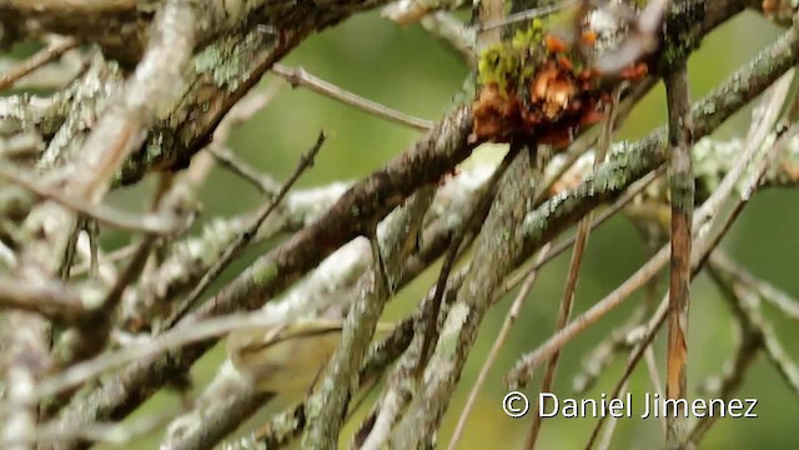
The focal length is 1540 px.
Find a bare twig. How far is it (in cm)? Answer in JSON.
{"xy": [452, 255], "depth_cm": 70.1}
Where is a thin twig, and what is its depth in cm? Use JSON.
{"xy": [628, 284], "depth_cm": 72.6}
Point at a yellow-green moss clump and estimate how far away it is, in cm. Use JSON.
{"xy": [512, 58], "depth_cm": 63.9}
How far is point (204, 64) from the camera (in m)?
0.684
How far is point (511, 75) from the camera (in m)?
0.639
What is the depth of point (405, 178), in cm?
68.7
